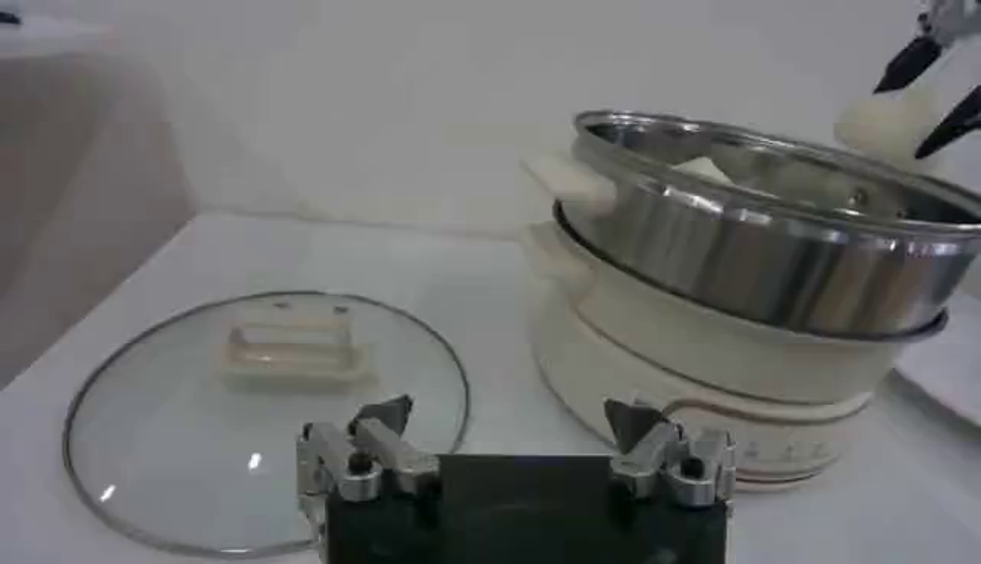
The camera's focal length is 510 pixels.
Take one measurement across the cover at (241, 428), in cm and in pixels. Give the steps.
Physical size ~ 28.9 cm
Edges: (101, 520), (413, 316)
Size in pixels = sqrt((413 - 101)**2 + (520 - 316)**2) = 373 px
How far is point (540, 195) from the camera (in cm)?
69.2
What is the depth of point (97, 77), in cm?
58.9
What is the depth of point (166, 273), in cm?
53.3
